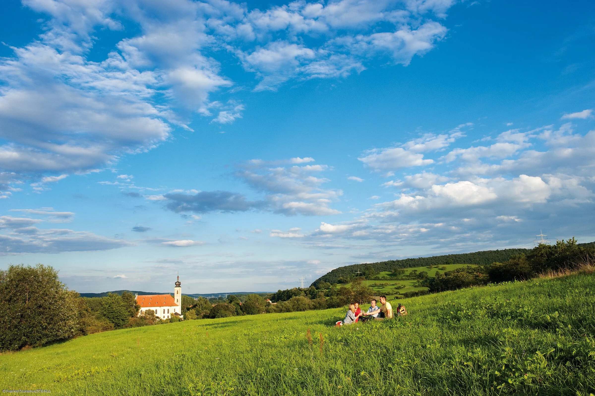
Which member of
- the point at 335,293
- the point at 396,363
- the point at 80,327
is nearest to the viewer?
the point at 396,363

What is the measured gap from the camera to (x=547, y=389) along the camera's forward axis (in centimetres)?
483

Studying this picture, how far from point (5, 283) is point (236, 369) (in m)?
42.5

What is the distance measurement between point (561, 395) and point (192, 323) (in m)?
40.5

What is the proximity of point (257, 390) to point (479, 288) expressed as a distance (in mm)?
19724

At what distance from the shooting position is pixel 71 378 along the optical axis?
11.9 meters

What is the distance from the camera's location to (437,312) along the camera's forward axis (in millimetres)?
12688

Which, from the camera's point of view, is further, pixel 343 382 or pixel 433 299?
pixel 433 299

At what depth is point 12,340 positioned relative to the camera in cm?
3372

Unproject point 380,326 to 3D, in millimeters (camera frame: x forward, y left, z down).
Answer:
(11336, -3102, 4813)

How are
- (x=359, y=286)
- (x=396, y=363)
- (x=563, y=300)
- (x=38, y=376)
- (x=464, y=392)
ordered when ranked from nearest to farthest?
(x=464, y=392)
(x=396, y=363)
(x=563, y=300)
(x=38, y=376)
(x=359, y=286)

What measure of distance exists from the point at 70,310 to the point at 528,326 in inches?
1885

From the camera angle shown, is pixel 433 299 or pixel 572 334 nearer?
pixel 572 334

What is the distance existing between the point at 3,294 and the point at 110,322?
4393cm

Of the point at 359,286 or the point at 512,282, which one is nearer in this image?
the point at 512,282

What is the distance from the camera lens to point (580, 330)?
695 cm

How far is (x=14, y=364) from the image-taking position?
824 inches

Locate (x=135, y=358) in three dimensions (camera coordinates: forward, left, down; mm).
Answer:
(14844, 7935, 7881)

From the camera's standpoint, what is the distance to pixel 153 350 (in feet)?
59.2

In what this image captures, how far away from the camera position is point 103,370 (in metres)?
12.3

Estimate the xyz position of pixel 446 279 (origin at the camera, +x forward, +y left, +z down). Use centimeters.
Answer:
(6906, -3398, 1864)

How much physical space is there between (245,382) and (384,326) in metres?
5.98

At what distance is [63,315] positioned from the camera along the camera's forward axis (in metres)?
37.0
